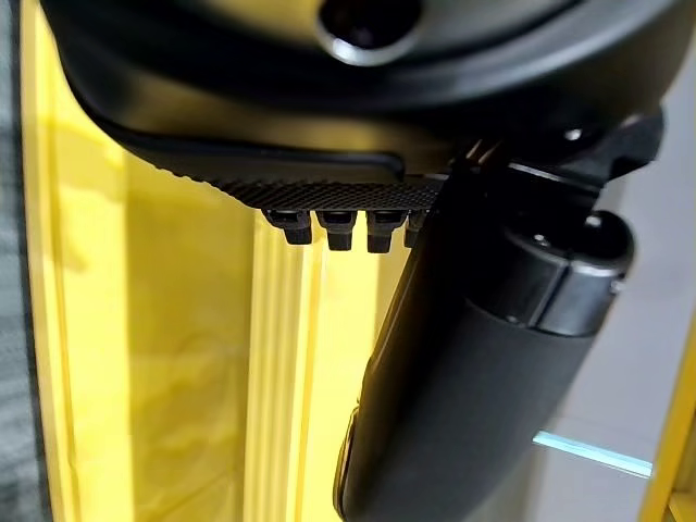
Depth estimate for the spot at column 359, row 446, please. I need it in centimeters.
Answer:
Depth: 8.2 cm.
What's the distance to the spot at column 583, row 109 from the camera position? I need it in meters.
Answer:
0.046 m from the camera.
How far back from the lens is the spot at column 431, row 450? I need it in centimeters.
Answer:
Somewhere near 7.0 cm.
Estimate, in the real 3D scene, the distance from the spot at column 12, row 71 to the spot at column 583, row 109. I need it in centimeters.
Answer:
Around 69.4 cm.
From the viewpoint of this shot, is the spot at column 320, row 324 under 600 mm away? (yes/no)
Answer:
Yes
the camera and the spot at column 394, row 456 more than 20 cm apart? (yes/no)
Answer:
No
